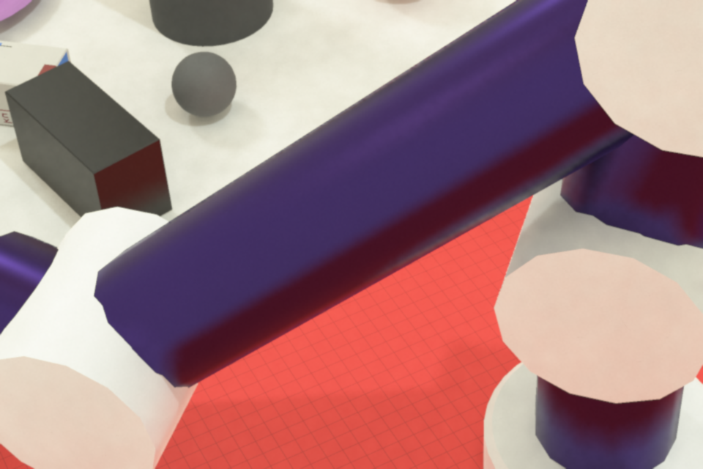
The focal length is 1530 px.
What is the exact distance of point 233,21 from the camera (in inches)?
41.95

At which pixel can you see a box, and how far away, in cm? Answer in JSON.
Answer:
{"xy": [87, 144], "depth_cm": 91.1}

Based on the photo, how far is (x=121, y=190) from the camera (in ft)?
3.000

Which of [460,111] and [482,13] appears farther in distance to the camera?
[482,13]

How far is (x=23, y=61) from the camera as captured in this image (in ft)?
3.312

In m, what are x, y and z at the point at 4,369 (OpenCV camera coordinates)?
(-0.155, 0.060, 0.686)

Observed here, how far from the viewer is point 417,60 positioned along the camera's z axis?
105.1cm

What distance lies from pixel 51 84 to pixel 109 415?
0.332 meters

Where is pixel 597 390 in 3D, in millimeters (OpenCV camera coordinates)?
(109, 69, 679)

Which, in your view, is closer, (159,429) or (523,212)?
(159,429)

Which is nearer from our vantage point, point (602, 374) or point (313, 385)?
point (602, 374)

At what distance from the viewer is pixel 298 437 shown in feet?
2.687

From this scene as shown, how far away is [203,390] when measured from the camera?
2.776 feet

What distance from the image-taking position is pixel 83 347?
2.223 feet

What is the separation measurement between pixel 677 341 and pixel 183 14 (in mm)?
525

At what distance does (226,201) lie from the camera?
0.665 metres

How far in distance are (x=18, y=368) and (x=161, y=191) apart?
0.271 metres

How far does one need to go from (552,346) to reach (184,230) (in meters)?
0.169
